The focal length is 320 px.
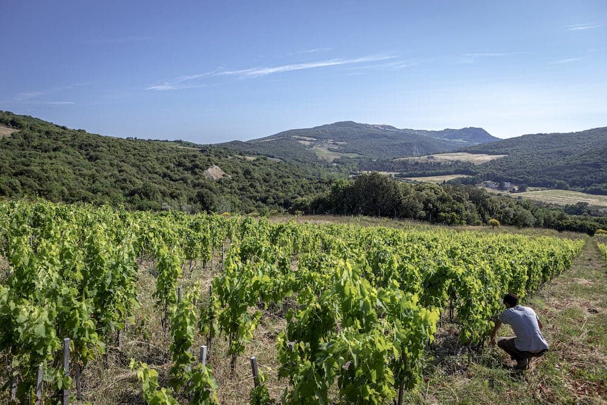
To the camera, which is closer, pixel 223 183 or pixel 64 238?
pixel 64 238

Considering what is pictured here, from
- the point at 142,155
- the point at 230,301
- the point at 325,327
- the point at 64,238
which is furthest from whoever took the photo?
the point at 142,155

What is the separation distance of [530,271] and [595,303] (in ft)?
9.08

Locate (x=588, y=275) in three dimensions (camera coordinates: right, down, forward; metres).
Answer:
(14.65, 3.75, 16.50)

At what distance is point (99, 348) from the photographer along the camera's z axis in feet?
14.2

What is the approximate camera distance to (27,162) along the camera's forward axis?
109 feet

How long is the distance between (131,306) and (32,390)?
185cm

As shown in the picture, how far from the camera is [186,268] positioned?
37.8 ft

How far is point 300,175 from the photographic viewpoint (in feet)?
259

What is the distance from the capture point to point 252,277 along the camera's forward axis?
5059 millimetres

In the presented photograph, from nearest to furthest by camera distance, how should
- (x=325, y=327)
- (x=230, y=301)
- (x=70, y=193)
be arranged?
(x=325, y=327)
(x=230, y=301)
(x=70, y=193)

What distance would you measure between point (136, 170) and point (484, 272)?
47112 mm

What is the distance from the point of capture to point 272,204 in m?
53.8

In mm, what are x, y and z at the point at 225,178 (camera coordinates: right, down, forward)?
(-13626, -4242, 56062)

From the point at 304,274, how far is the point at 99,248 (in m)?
3.81

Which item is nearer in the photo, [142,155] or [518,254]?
[518,254]

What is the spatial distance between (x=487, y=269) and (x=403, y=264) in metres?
1.69

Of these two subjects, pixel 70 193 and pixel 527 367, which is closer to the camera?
pixel 527 367

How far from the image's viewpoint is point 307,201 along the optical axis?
167 feet

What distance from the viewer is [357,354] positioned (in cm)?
297

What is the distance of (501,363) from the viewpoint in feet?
18.7

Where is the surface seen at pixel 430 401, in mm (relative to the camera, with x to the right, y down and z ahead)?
(1789, 2802, 4516)

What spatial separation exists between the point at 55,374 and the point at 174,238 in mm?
6580
